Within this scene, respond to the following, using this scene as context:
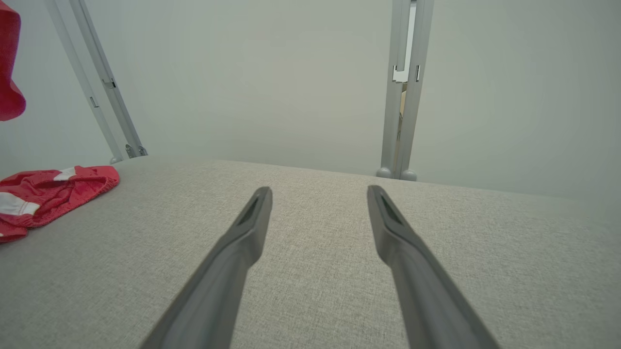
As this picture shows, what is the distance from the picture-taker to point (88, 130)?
0.758 meters

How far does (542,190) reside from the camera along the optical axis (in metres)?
0.539

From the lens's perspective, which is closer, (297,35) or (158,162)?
(158,162)

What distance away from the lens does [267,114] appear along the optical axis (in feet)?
2.317

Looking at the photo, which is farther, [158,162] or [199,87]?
[199,87]

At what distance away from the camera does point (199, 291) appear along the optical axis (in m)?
0.061

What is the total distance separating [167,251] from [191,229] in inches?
1.44

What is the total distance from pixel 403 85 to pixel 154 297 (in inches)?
23.01

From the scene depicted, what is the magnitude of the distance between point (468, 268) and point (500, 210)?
12.2 cm

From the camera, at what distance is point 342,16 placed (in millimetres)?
526

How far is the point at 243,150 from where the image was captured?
802 millimetres

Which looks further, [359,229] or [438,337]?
[359,229]

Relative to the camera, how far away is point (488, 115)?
0.514 metres

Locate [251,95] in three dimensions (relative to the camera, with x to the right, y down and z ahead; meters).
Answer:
(-0.173, -0.230, 0.696)

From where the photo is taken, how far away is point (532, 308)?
174 millimetres

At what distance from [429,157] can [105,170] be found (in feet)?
2.302

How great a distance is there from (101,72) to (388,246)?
114.9 cm

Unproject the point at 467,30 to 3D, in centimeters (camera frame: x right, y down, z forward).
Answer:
(30.9, -28.3, 46.1)

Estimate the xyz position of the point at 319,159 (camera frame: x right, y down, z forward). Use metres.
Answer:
(0.026, -0.043, 0.715)

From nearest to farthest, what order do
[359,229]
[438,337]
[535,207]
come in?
[438,337], [359,229], [535,207]

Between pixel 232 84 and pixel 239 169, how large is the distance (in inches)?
15.42

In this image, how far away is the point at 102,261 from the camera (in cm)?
24.6

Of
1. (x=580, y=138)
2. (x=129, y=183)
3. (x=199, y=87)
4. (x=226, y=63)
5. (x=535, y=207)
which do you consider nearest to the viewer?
(x=535, y=207)
